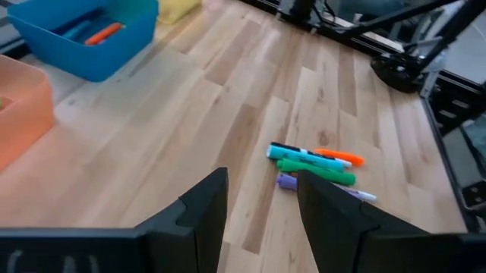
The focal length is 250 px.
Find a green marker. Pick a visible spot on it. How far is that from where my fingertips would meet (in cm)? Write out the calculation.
Where the fingertips would meet: pixel (267, 181), depth ≈ 11.0 cm
Green marker: pixel (345, 178), depth ≈ 36.4 cm
Forward = object depth - fingertip depth = 36.4 - 11.0 = 25.4 cm
Right of the fingertips ≈ 13.9 cm
Down from the fingertips ≈ 4.0 cm
Distance = √(forward² + right² + down²) = √(25.4² + 13.9² + 4.0²) = 29.2 cm
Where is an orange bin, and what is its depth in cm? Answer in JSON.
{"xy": [19, 120], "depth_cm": 25.1}
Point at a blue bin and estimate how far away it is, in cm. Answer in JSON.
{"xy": [38, 16], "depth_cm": 35.3}
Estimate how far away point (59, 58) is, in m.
0.341
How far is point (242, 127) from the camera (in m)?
0.391
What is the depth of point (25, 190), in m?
0.252
